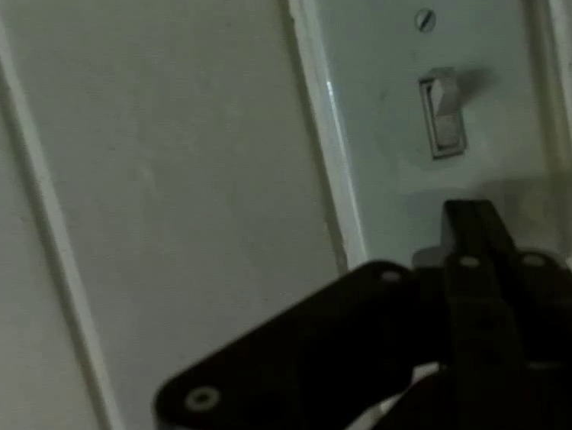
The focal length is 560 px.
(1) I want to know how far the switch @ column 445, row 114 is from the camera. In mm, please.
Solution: 174 mm
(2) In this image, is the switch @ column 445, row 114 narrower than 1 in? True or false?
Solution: True
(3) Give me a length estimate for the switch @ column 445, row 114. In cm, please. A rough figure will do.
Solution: 3 cm
